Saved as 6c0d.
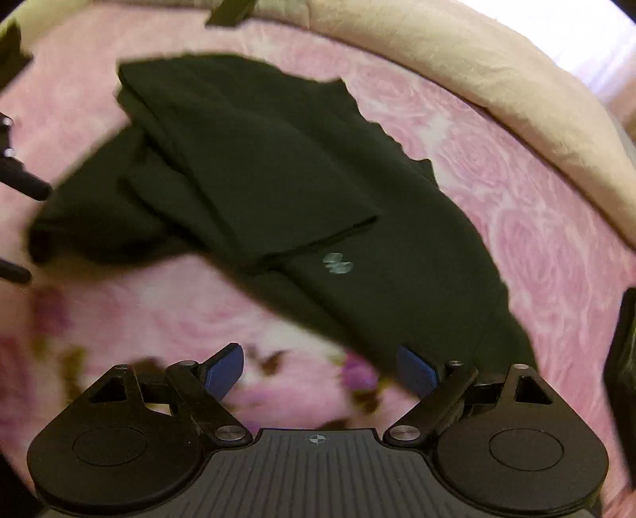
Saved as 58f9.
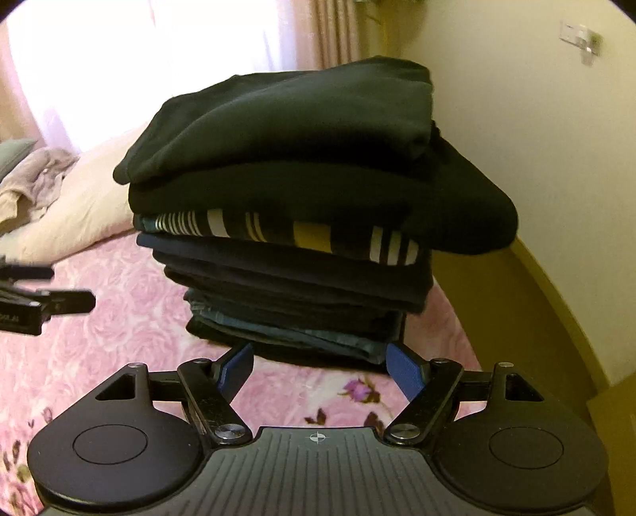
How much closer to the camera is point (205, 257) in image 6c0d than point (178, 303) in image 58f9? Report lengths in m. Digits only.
0.300

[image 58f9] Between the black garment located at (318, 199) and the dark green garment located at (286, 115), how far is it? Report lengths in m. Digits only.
0.064

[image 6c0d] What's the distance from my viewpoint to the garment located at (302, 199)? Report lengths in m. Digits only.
0.239

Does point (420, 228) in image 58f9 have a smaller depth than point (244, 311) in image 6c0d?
yes

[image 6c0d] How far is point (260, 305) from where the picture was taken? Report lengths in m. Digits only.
0.216

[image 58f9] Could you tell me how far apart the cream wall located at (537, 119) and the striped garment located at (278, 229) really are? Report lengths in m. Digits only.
1.367

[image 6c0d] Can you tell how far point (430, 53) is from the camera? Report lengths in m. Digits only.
0.365

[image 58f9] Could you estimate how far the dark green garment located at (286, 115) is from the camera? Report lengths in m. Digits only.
0.184

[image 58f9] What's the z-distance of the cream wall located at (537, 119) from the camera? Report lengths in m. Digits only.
0.882

